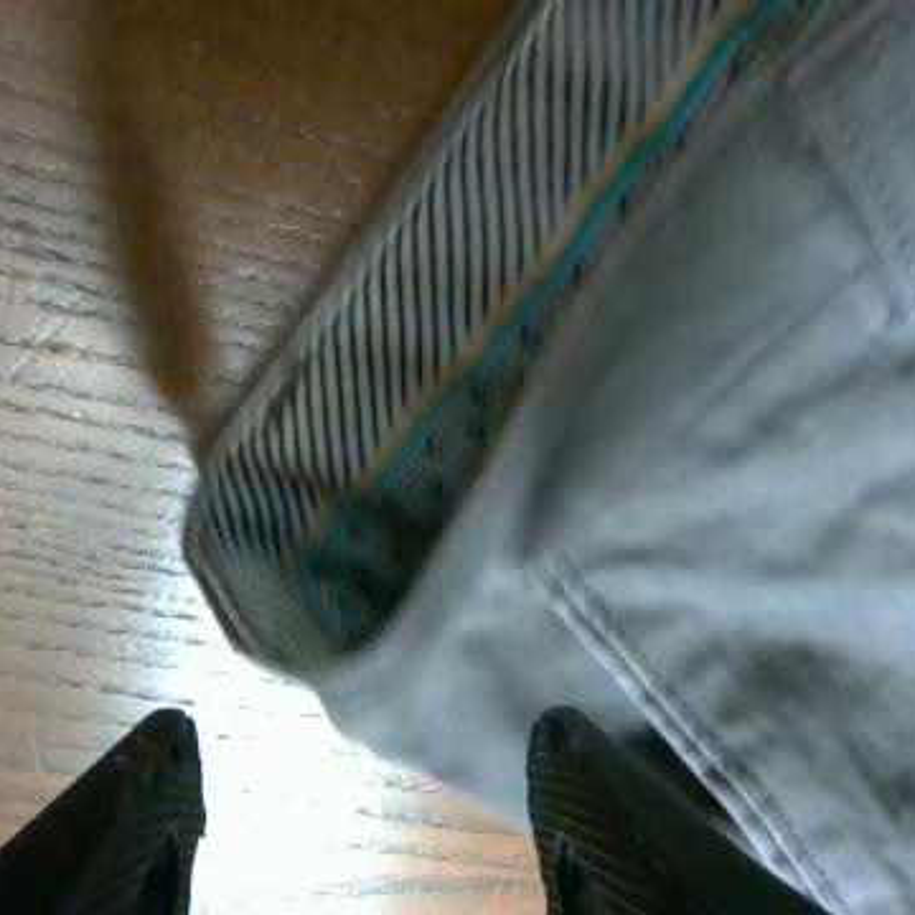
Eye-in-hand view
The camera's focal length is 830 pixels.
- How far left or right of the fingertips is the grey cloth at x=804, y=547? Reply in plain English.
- Measured left/right from the fingertips, the grey cloth at x=804, y=547 sits 7.2 cm to the right.
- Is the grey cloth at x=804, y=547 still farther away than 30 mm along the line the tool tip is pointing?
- Yes.
